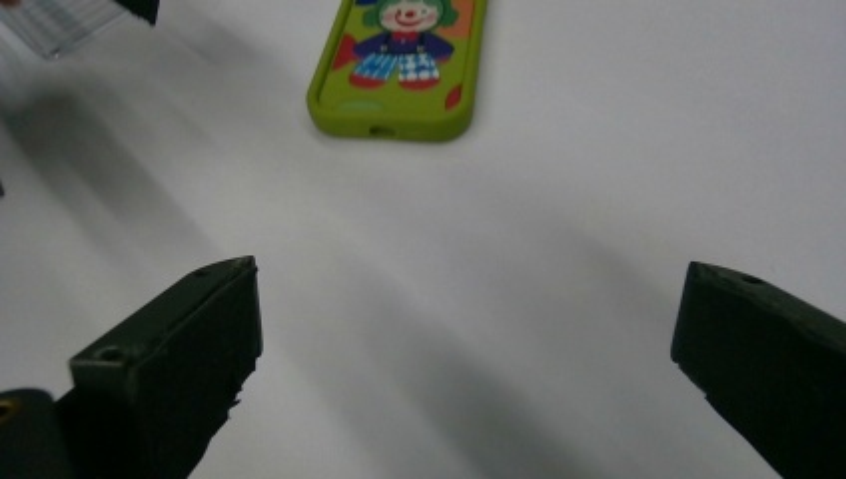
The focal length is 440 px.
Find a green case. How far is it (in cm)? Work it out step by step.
Location: (392, 90)
Endpoints: (319, 64), (477, 71)
Size in pixels = √((477 − 319)² + (71 − 64)²) = 158 px
Physical size ≈ 7.6 cm
Distance from the camera = focal length × physical size / size in pixels = 440 × 7.6 / 158 = 21.2 cm
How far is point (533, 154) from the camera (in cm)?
18.5
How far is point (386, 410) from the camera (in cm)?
14.6
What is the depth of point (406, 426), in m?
0.143
